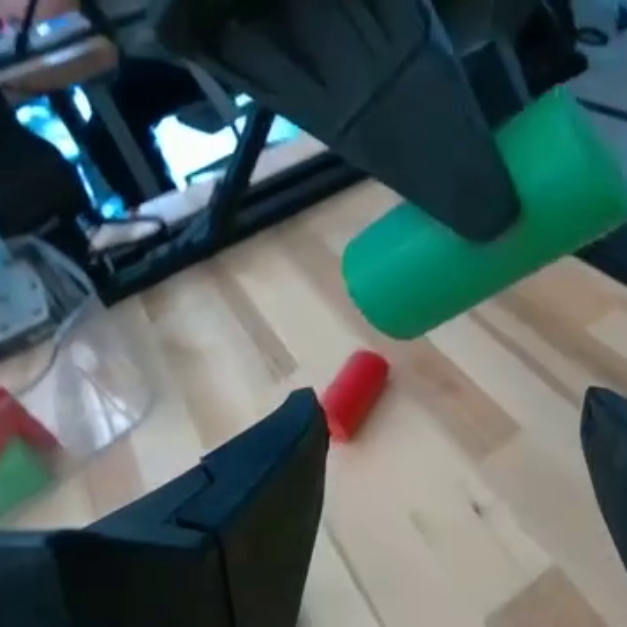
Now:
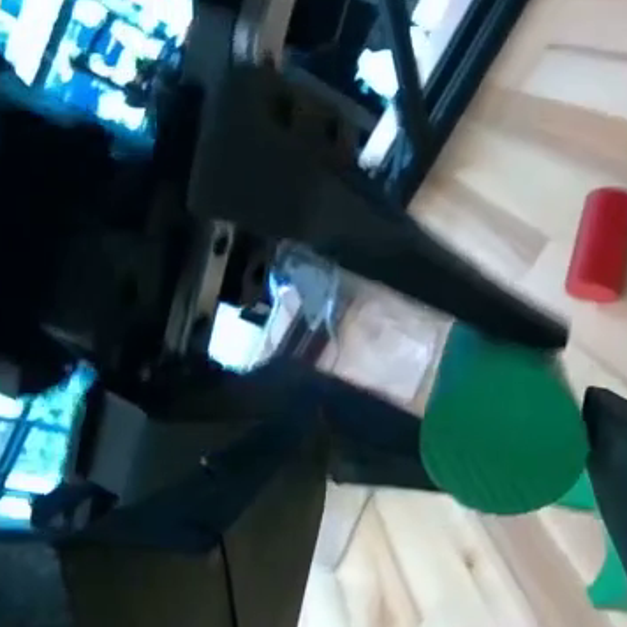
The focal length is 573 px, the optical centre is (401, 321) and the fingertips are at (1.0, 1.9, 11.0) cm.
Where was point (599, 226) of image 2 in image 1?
[358, 378]
